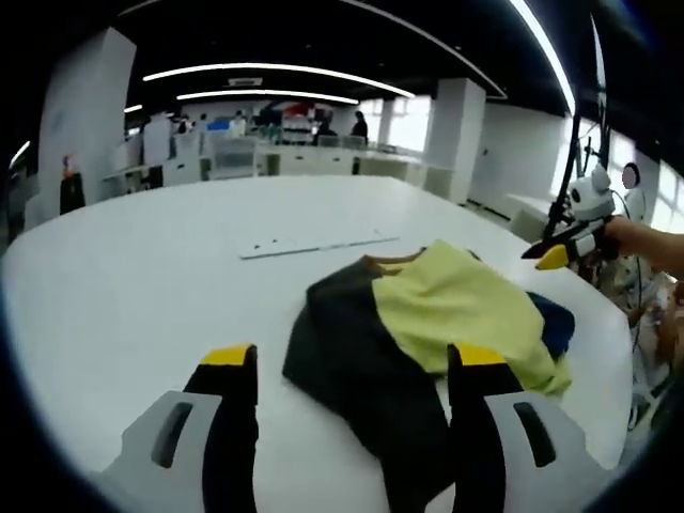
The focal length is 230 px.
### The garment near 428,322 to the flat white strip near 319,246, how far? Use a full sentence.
The direct distance between the garment near 428,322 and the flat white strip near 319,246 works out to 220 mm.

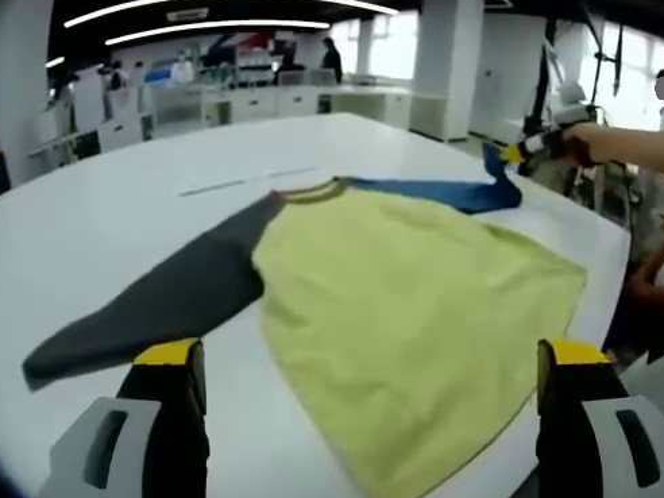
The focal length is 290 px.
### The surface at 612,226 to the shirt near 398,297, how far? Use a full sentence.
The direct distance between the surface at 612,226 and the shirt near 398,297 works out to 557 mm.

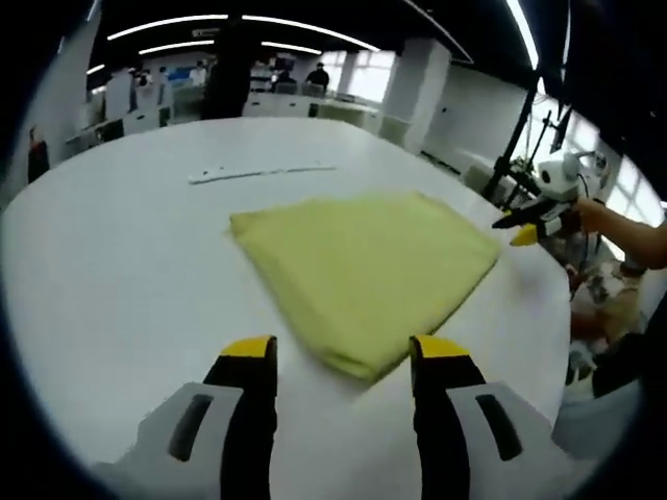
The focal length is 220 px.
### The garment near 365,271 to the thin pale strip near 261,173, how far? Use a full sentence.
The direct distance between the garment near 365,271 and the thin pale strip near 261,173 works out to 258 mm.

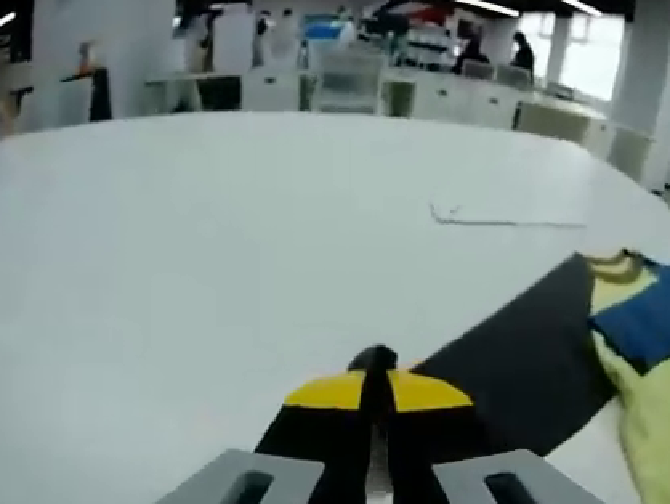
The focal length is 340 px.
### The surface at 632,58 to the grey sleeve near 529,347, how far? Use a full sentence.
The direct distance between the surface at 632,58 and the grey sleeve near 529,347 works out to 4979 mm.

